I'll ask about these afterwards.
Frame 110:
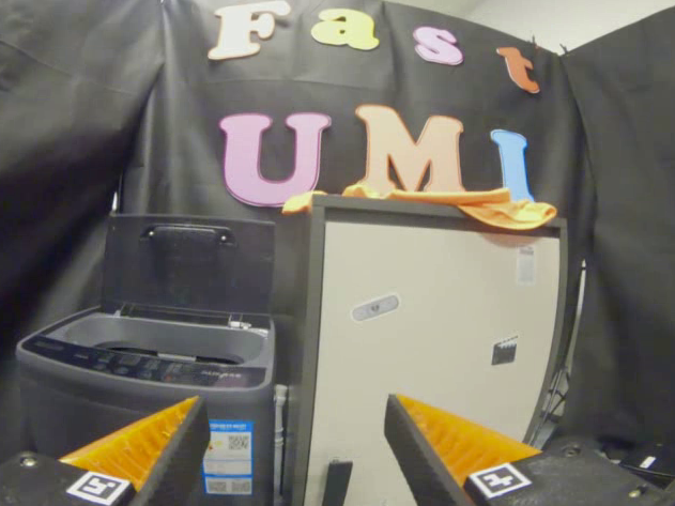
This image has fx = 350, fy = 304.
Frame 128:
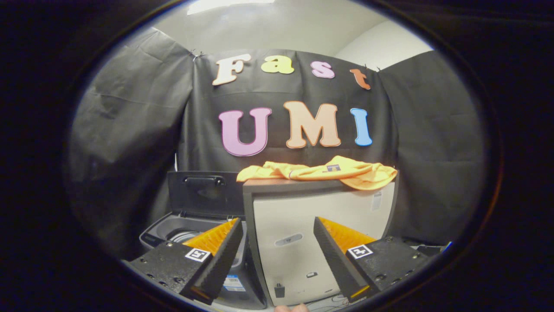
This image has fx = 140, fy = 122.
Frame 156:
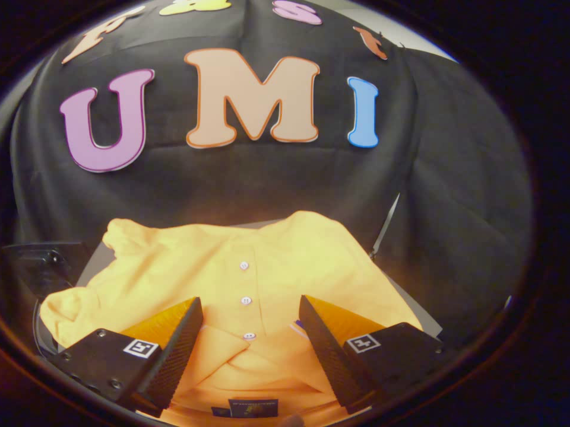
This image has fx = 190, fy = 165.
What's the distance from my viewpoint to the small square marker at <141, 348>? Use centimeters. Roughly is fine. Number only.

5

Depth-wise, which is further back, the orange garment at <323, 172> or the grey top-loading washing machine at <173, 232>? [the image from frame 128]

grey top-loading washing machine

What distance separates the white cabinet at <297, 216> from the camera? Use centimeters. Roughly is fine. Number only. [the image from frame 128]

23

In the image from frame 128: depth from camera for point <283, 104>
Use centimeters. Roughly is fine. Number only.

74

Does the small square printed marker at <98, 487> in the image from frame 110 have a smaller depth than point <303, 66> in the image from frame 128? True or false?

true

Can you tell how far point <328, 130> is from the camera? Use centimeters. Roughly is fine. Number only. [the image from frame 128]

76

